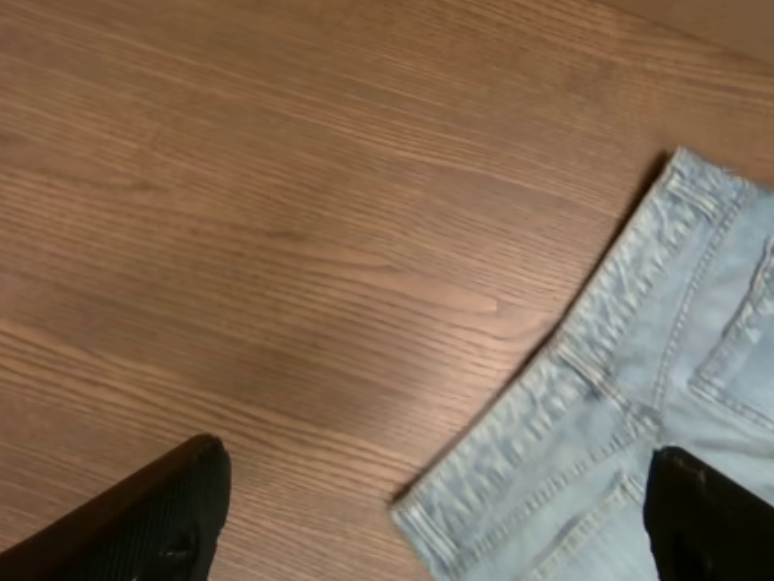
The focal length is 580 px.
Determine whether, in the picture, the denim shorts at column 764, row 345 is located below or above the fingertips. above
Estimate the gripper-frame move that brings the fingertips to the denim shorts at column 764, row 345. 0.242 m to the right, then 0.171 m down, then 0.288 m forward
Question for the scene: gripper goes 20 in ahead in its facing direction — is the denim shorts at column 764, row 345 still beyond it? no
